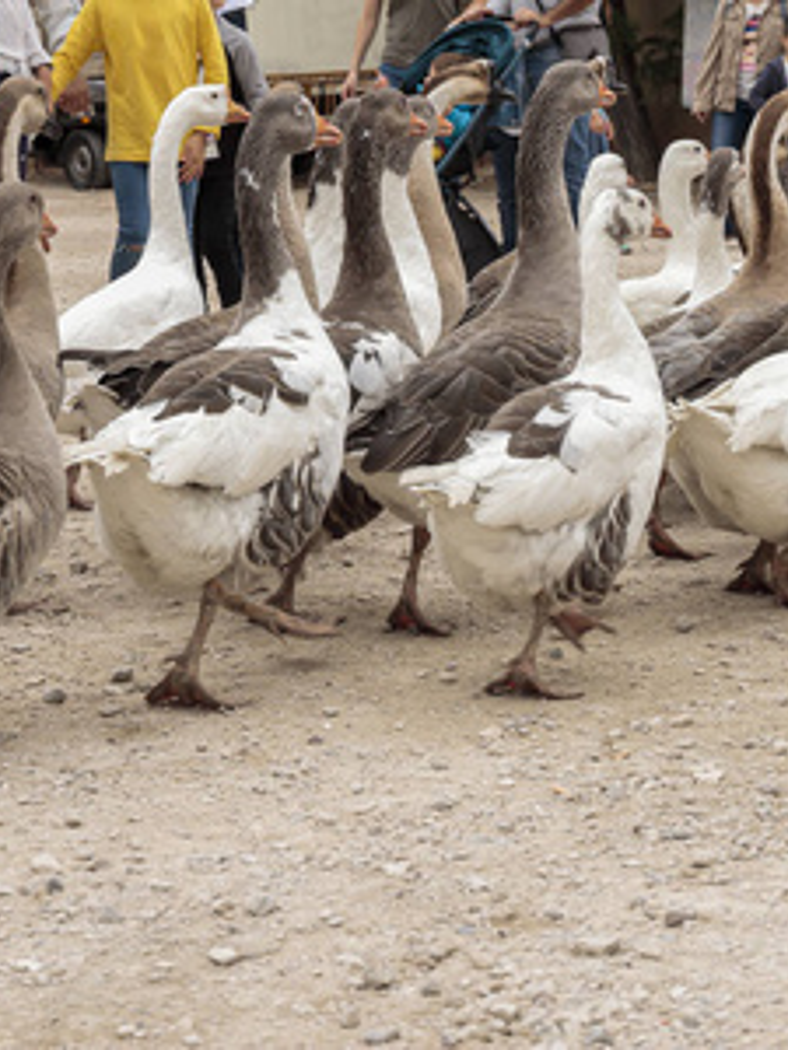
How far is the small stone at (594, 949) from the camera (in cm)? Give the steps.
Edge pixels: (571, 949), (623, 947)
Physical size ≈ 10.1 cm
Apparent size = sqrt((623 - 571)^2 + (949 - 947)^2) = 52 px
Focal length ≈ 1940 px
Distance from the camera = focal length * physical size / apparent size = 1940 * 10.1 / 52 = 376.8 cm
